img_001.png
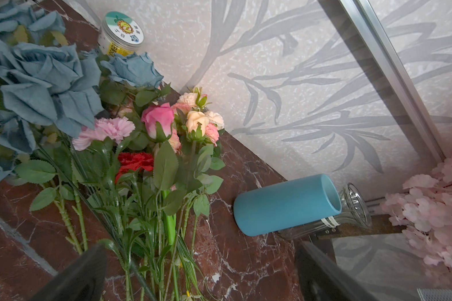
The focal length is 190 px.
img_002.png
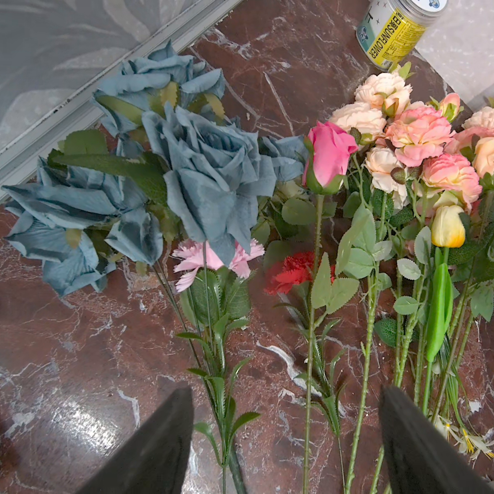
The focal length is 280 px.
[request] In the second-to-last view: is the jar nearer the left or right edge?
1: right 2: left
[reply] 2
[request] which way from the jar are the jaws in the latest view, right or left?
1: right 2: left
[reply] 2
